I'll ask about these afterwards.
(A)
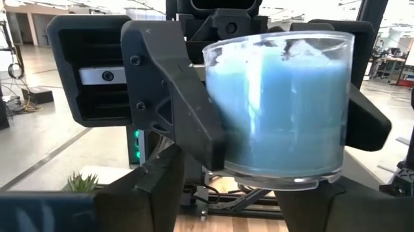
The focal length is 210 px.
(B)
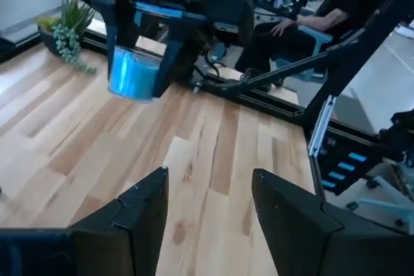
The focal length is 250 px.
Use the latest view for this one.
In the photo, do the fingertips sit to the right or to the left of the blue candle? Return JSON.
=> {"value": "right"}
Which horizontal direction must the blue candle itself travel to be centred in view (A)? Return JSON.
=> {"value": "left"}
